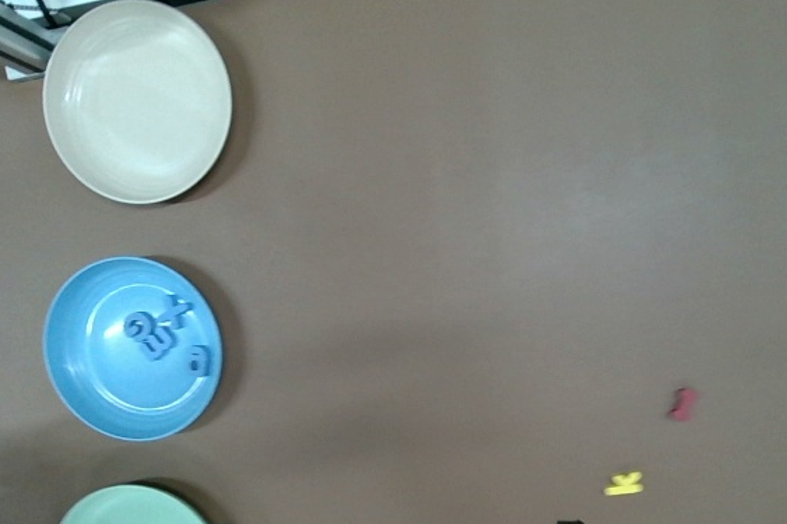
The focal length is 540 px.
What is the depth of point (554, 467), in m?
0.57
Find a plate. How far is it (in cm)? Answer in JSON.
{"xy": [139, 97], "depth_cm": 55.6}
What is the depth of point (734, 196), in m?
0.52
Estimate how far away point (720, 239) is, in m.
0.53
